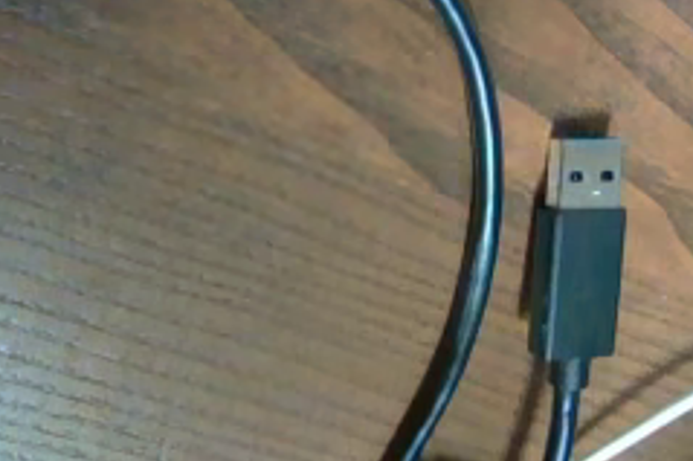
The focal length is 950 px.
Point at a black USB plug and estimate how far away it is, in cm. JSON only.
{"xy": [581, 230], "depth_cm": 16.4}
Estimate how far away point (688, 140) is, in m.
0.177
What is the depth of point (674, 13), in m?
0.165
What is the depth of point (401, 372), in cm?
17.2
